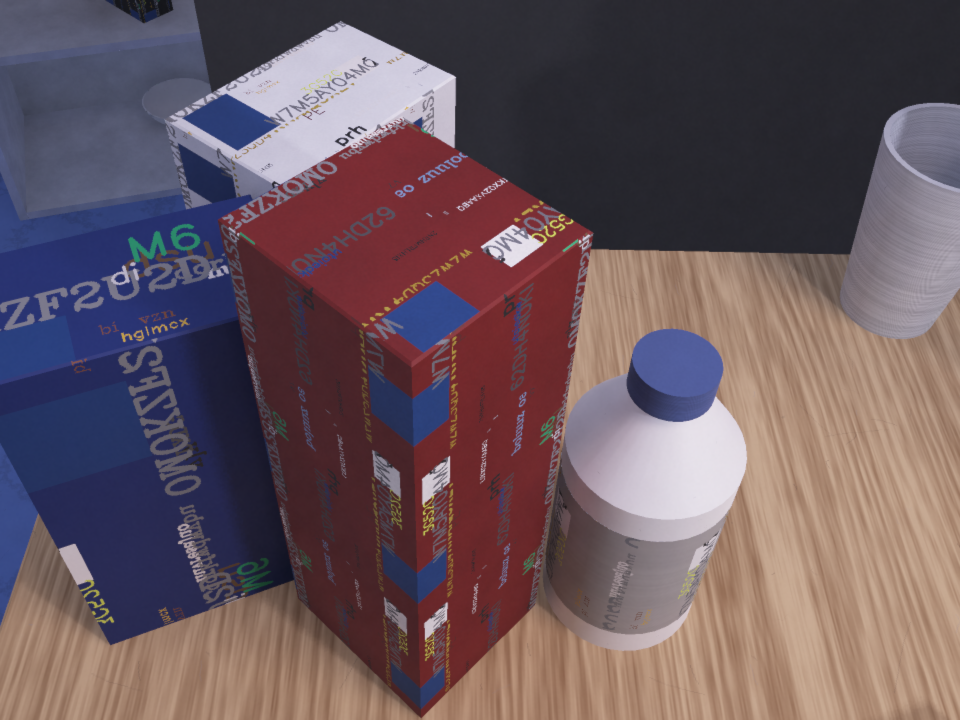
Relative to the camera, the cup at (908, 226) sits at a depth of 48.0 centimeters.
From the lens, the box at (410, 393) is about 24.2 centimeters away.
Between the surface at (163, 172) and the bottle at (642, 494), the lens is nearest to the bottle at (642, 494).
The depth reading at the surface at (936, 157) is 51.7 centimeters.
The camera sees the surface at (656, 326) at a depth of 53.9 centimeters.
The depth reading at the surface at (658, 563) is 36.1 centimeters.
